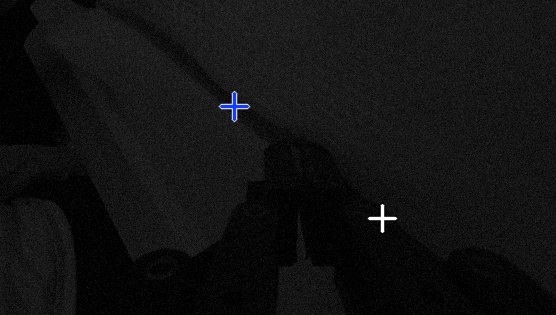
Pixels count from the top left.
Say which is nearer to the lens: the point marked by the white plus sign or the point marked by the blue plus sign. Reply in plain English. The point marked by the white plus sign, I think.
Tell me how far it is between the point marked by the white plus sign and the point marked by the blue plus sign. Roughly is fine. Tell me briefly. roughly 96 mm
